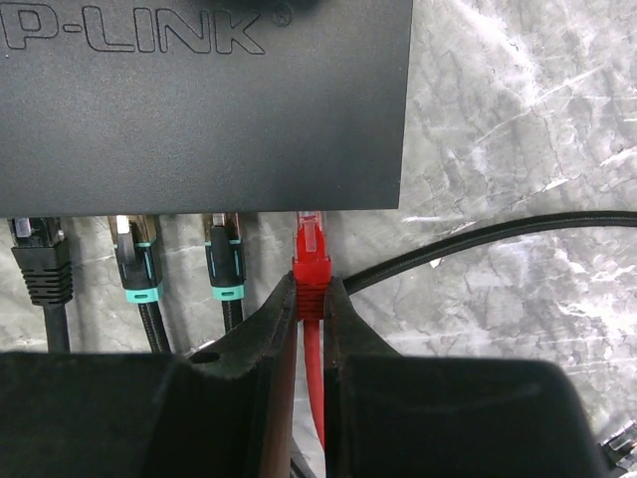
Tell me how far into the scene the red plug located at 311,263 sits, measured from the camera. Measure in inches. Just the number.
5.2
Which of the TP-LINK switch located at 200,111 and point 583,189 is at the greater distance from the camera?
point 583,189
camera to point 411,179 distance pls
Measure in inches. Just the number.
5.8
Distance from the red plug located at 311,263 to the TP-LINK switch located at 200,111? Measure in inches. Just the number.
2.3
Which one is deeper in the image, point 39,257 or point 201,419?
point 39,257
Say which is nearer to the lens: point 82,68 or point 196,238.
point 82,68
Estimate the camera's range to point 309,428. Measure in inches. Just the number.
2.3
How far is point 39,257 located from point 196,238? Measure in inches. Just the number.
2.0
